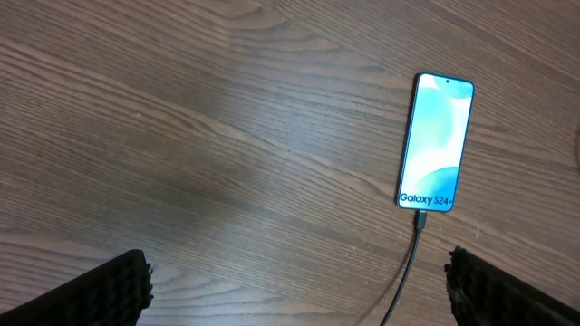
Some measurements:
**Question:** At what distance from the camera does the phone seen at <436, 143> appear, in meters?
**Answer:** That's 0.342 m.

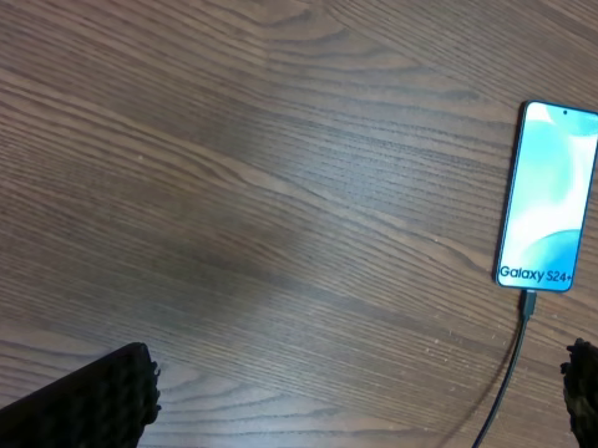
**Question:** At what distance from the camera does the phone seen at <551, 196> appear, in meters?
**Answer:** That's 0.342 m.

